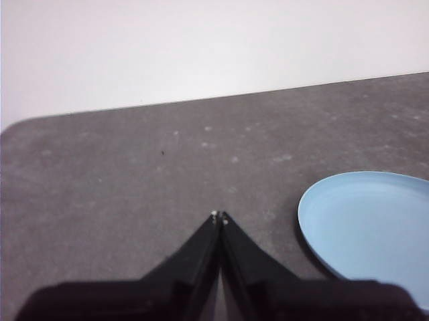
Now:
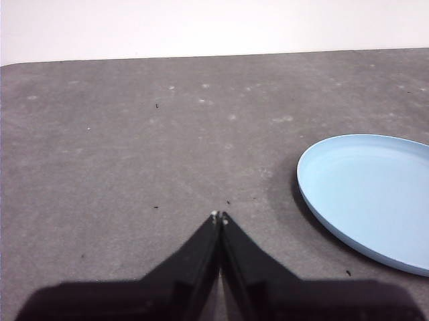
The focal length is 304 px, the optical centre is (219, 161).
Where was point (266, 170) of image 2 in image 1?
[269, 212]
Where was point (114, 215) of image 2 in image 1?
[128, 268]
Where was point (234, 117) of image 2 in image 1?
[236, 159]
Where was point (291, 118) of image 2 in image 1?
[291, 157]
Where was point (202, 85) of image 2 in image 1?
[205, 129]
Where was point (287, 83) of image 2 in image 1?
[285, 120]
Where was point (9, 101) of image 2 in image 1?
[25, 157]
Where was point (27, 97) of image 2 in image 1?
[42, 153]
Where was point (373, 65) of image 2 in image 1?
[366, 96]
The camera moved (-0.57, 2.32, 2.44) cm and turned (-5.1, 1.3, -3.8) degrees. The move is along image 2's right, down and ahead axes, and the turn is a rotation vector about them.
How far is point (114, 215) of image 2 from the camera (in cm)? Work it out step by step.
In image 1: (128, 268)
Lens distortion: small
With the camera's turn undone = (128, 268) rotated by (5.1, -1.3, 3.8) degrees = (117, 233)
Disparity in y = 233 - 215 = 18 px
Pixels from centre = 233 - 161 = 72 px
Depth = (focal length · move down - pixels from centre · move ahead) / disparity = (304 · 2.32 - 72 · 2.44) / 18 = (705.28 - 175.68) / 18 = 529.6 / 18 = 29.4 cm
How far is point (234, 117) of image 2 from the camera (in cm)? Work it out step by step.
In image 1: (236, 159)
Lens distortion: small
With the camera's turn undone = (236, 159) rotated by (5.1, -1.3, 3.8) degrees = (230, 133)
Disparity in y = 133 - 117 = 16 px
Pixels from centre = 133 - 161 = -28 px
Depth = (focal length · move down - pixels from centre · move ahead) / disparity = (304 · 2.32 - (-28) · 2.44) / 16 = (705.28 - (-68.32)) / 16 = 773.6 / 16 = 48.4 cm
